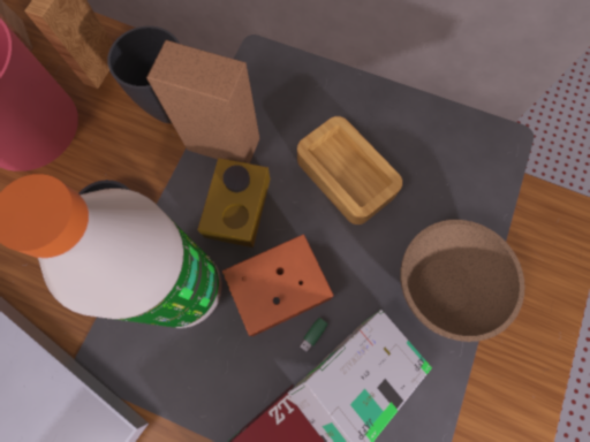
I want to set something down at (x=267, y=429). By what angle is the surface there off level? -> 0°
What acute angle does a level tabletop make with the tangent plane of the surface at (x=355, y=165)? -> 0°
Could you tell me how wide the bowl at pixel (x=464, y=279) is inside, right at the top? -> 0.08m
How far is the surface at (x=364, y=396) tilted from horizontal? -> 27°
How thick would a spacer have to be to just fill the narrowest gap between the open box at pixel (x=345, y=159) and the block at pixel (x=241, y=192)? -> 0.03m
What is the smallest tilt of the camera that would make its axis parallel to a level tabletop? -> 73°
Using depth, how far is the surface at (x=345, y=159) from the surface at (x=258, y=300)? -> 0.15m
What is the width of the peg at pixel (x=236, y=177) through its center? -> 0.02m
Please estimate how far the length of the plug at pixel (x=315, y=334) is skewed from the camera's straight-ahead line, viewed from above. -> 38°
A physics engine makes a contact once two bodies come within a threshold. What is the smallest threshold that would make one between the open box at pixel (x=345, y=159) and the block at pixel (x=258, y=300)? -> 0.04m
